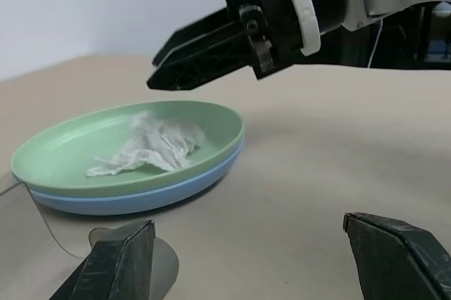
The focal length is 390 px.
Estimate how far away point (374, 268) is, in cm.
8.9
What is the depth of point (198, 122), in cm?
38.2
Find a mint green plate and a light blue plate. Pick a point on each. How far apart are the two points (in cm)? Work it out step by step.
Mint green plate: at (54, 160), depth ~ 34.9 cm
Light blue plate: at (162, 197), depth ~ 27.2 cm
Offset across the image ~ 11.2 cm
Depth offset = 34.9 - 27.2 = 7.7 cm
Total distance = sqrt(offset across the image**2 + depth offset**2) = sqrt(11.2**2 + 7.7**2) = 13.6 cm
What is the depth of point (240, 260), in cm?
22.9
